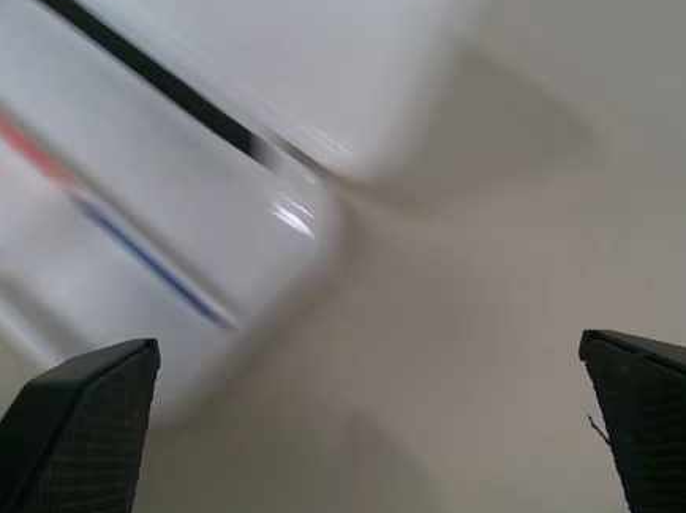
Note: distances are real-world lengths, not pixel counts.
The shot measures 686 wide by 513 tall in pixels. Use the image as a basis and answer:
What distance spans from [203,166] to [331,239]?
4.9cm

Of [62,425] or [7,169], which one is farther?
[7,169]

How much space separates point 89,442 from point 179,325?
0.351 ft

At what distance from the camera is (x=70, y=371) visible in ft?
0.257

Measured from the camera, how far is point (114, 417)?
80mm

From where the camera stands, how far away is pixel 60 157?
0.201m

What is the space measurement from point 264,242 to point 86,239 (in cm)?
5.5

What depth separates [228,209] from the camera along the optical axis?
0.195 m

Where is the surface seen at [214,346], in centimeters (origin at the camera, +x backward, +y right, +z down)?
(-17.3, -3.6, 2.5)

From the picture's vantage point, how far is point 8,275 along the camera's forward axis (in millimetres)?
179

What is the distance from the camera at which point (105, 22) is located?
224 millimetres

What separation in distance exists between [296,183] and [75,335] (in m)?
0.081

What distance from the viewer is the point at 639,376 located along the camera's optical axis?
86mm

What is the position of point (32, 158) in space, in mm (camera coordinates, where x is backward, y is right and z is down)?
(-200, -101, -32)

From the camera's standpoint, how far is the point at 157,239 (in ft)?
0.621

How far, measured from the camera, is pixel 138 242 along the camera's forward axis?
18.9cm

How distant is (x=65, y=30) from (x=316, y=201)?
11.3cm

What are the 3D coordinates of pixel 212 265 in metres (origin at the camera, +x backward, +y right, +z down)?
(-0.186, -0.039, 0.003)

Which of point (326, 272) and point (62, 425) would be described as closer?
point (62, 425)

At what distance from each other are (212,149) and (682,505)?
16.8 centimetres
